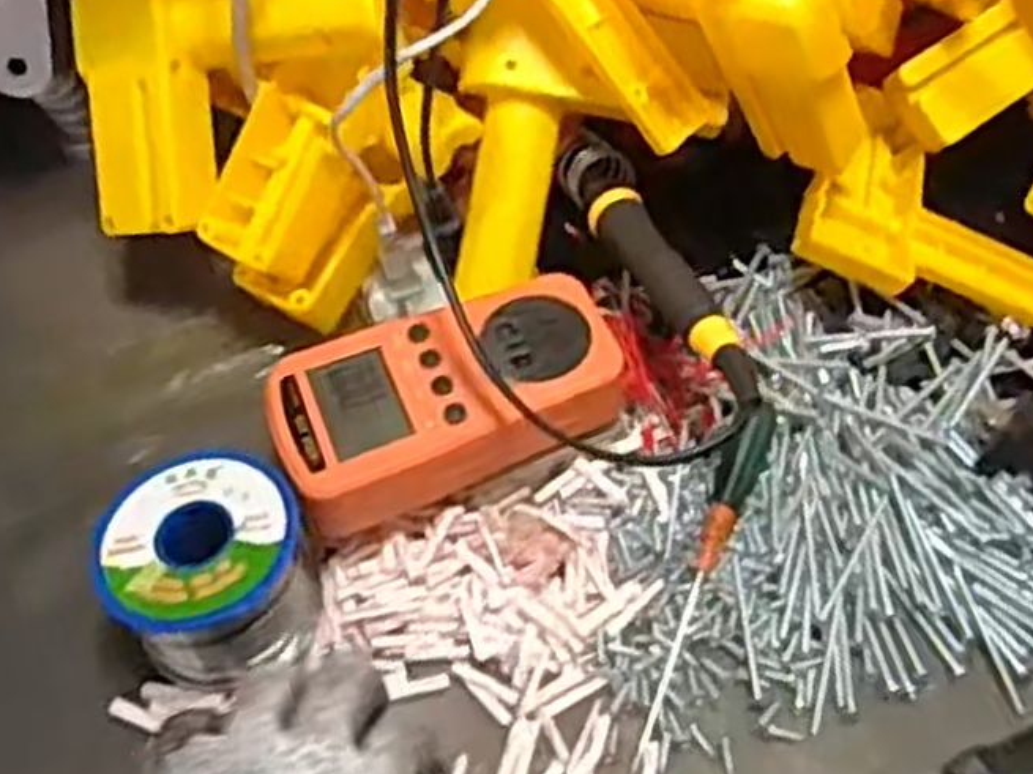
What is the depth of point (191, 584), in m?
0.383
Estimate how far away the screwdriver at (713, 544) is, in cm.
44.3
